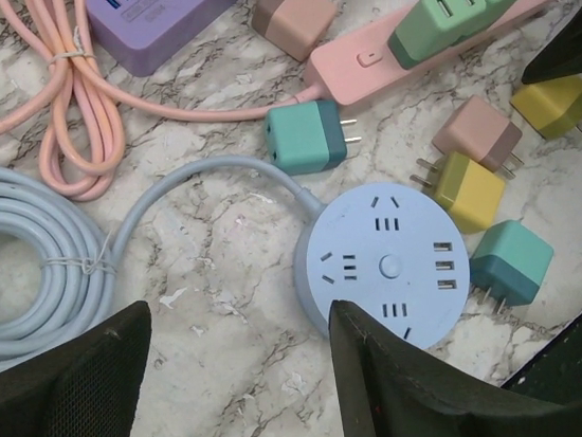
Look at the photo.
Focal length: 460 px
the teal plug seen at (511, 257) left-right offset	Right by 6.8 inches.
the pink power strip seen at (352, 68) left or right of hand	Right.
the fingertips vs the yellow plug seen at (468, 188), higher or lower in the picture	Lower.
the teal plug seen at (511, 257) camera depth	11.8 inches.
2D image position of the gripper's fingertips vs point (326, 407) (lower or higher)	Higher.
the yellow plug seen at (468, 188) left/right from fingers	Right by 5.7 inches.
